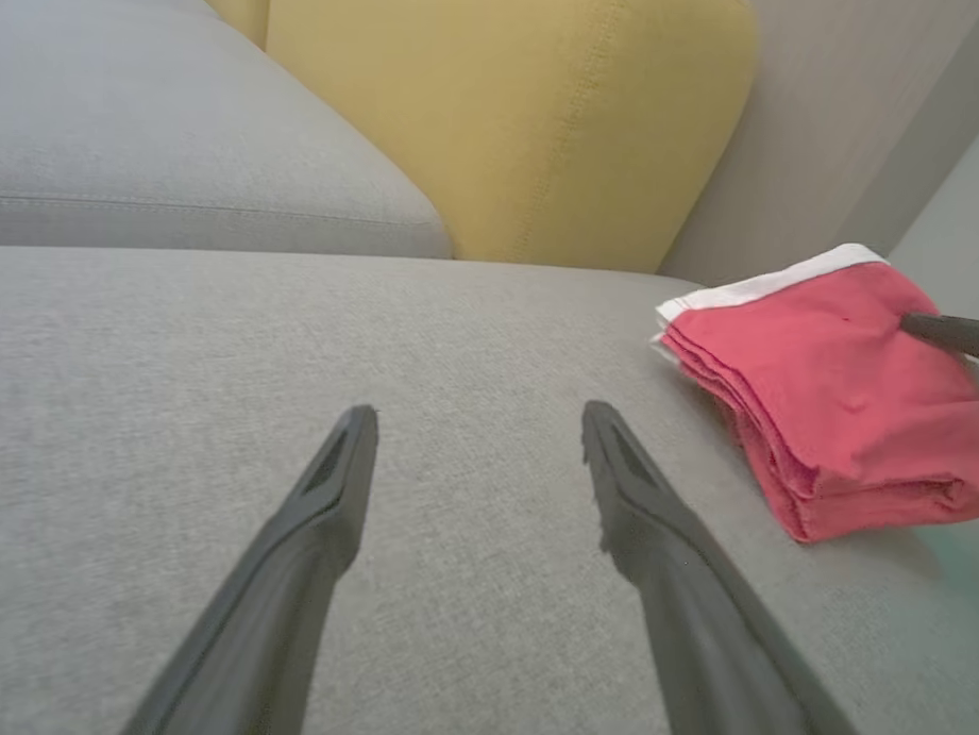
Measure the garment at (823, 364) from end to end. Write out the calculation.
Physical size ≈ 16.1 cm
Opposite edges: (762, 275), (932, 523)
Size in pixels = √((932 - 762)² + (523 - 275)²) = 301 px
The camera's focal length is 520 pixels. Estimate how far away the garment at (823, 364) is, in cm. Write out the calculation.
Depth = focal length × physical size / size in pixels = 520 × 16.1 / 301 = 27.8 cm
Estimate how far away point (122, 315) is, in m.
0.229
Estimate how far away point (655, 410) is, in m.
0.300
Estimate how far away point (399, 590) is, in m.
0.162
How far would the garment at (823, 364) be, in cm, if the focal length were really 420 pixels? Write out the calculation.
Depth = focal length × physical size / size in pixels = 420 × 16.1 / 301 = 22.5 cm
